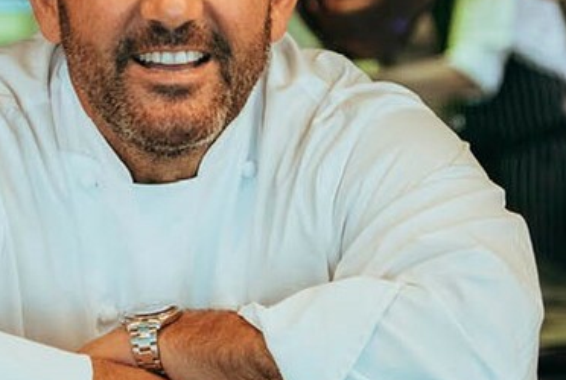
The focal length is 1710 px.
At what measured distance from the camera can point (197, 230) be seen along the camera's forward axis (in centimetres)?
203

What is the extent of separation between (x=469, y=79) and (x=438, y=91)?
9 centimetres

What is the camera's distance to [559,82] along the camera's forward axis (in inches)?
190

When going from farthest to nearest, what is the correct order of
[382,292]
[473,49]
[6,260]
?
[473,49], [6,260], [382,292]

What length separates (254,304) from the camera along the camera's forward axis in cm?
177

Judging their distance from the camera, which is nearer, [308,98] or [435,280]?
[435,280]

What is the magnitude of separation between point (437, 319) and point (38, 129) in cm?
60

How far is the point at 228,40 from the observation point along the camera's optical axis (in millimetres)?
1902

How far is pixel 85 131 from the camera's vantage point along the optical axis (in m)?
2.03

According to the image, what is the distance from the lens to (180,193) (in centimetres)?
202

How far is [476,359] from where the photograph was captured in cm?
173

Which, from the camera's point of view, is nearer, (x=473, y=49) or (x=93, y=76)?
(x=93, y=76)

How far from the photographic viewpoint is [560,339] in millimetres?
3242

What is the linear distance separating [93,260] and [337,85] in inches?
15.0

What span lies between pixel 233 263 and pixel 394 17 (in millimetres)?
1139

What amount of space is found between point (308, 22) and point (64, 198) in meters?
1.15

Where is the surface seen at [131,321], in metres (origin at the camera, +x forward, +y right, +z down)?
(1.81, -0.16, 0.14)

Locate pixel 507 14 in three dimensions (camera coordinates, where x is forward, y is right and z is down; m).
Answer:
(4.61, 0.60, -0.47)

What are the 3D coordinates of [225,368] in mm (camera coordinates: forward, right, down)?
(1712, -57, 178)

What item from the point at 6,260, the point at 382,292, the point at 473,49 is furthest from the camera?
the point at 473,49

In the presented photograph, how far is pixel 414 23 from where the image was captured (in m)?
3.10

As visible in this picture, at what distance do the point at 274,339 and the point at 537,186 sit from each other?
10.7 feet

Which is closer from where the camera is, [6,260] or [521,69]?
[6,260]
